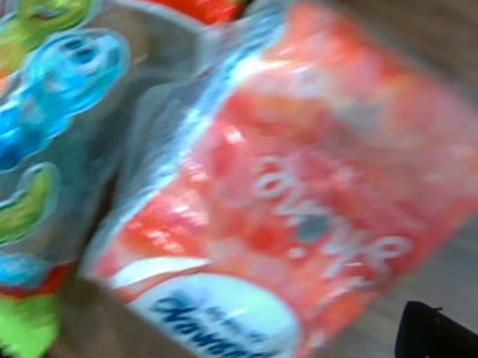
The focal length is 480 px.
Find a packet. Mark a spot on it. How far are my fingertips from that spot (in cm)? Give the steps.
Where the fingertips would meet: at (191, 324), depth: about 9.5 cm
Packet: at (318, 166), depth: about 8.0 cm
Forward = object depth - fingertip depth = 8.0 - 9.5 = -1.5 cm
Right of the fingertips: about 2.2 cm
Down from the fingertips: about -3.2 cm
Total distance = sqrt(forward^2 + right^2 + down^2) = sqrt((-1.5)^2 + 2.2^2 + (-3.2)^2) = 4.2 cm
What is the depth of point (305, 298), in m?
0.088
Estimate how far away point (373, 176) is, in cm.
8.0
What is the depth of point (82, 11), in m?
0.093
